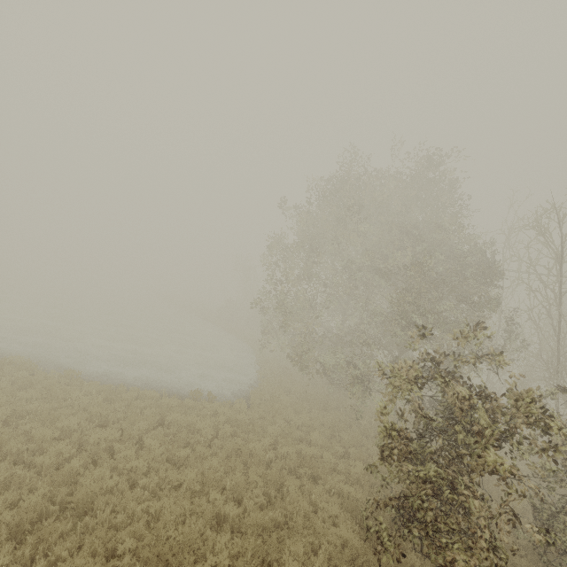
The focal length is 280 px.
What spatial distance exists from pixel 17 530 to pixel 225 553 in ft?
13.3

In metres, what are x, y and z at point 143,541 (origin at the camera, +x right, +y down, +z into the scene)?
(-2.90, 5.34, 5.86)

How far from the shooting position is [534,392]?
18.1 ft

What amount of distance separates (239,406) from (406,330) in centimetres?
863

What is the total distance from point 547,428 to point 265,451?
834cm

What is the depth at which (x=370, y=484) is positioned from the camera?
988 centimetres

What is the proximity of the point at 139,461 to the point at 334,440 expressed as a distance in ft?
24.8

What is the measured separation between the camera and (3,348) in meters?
14.5

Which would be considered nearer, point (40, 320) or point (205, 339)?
point (40, 320)

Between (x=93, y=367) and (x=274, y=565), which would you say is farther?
(x=93, y=367)

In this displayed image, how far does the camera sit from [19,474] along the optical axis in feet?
22.2

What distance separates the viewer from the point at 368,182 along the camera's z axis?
60.1ft

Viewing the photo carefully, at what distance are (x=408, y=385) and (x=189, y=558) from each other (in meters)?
5.47

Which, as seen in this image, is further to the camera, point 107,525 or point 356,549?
point 356,549

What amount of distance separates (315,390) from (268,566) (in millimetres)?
12630

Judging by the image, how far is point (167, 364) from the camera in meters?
18.5

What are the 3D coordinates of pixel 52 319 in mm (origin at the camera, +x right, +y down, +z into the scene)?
(-19041, 2960, 23391)

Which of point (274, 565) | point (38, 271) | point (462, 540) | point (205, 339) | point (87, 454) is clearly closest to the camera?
point (462, 540)

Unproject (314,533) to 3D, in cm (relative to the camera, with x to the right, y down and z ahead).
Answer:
(76, 622, 705)

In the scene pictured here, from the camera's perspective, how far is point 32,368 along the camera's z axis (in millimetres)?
12109

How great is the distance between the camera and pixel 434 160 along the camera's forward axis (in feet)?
58.8

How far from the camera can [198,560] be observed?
543 cm

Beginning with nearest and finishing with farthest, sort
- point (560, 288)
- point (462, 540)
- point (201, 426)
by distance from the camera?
1. point (462, 540)
2. point (201, 426)
3. point (560, 288)
